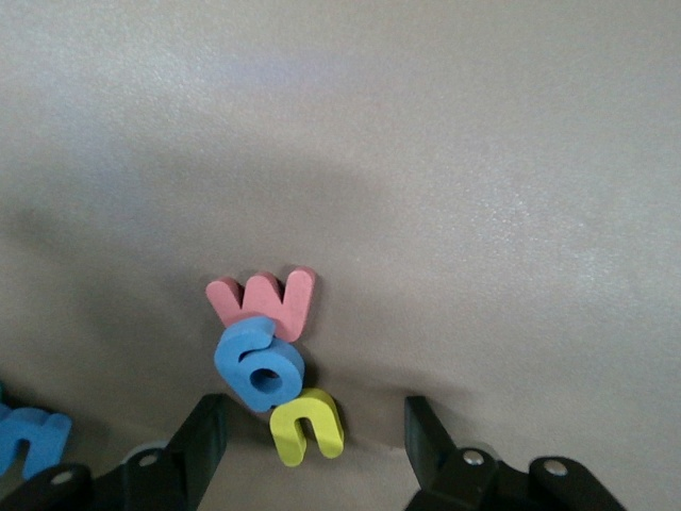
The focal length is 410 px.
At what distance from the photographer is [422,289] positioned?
0.469ft

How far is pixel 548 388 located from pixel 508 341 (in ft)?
0.075

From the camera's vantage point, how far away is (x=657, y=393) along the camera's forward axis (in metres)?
0.144

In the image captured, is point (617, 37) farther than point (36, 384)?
No

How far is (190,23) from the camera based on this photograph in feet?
0.443

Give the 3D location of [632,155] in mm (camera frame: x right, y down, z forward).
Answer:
(96, -34, 135)

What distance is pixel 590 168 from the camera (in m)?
0.136

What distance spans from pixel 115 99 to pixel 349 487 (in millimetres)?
162

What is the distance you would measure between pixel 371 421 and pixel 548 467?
64 millimetres

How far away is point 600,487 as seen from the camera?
0.096 metres

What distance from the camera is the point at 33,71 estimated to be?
139mm

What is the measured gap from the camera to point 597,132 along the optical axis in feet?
0.441

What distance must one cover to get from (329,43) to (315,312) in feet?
0.297

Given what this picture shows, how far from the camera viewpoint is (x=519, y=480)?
0.103 meters

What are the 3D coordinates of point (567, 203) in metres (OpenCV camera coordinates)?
(0.076, -0.018, 0.138)

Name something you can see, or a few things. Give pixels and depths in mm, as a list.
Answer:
- yellow letter [305,404]: 142 mm
